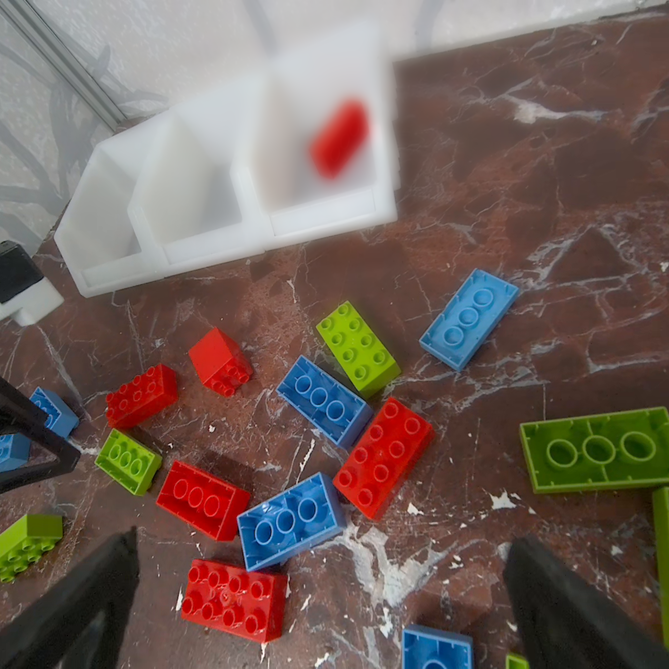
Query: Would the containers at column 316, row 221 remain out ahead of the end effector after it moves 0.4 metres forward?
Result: Nope.
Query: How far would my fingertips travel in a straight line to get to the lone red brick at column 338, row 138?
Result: 0.351 metres.
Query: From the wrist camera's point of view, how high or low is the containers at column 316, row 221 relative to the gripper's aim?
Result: Up by 0.027 metres.
